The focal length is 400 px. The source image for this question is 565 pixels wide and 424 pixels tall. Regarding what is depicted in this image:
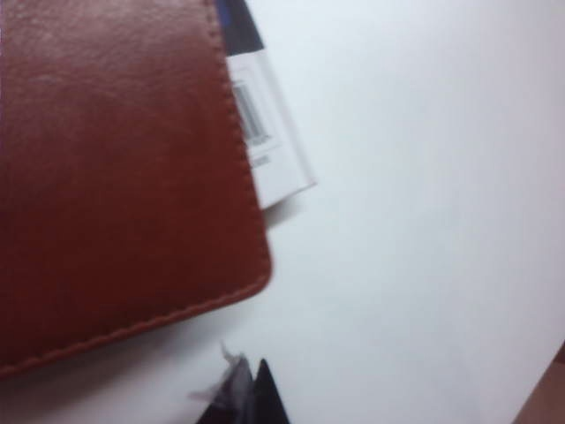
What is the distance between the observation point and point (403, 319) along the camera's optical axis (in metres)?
0.203

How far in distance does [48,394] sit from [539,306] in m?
0.294

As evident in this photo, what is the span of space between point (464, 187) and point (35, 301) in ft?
0.750

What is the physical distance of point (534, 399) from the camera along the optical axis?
26.6cm

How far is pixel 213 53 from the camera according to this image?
0.356ft

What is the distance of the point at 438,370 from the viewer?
0.703ft

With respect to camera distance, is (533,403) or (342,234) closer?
(342,234)

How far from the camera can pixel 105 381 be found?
12.6 centimetres

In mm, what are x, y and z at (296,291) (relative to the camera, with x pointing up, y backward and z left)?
(-33, -169, -3)

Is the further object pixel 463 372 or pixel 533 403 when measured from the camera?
pixel 533 403

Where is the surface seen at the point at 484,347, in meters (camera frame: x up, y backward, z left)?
(-0.080, -0.240, -0.115)

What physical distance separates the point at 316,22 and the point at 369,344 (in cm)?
15.4

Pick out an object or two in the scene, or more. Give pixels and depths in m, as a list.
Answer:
- black book [266, 132]: 0.141 m
- red book [116, 177]: 0.091 m

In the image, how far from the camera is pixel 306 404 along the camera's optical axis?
167 millimetres

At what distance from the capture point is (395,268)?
20.4cm

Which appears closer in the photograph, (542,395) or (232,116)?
(232,116)

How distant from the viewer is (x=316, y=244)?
17.7 centimetres

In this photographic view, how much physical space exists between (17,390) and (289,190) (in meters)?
0.102
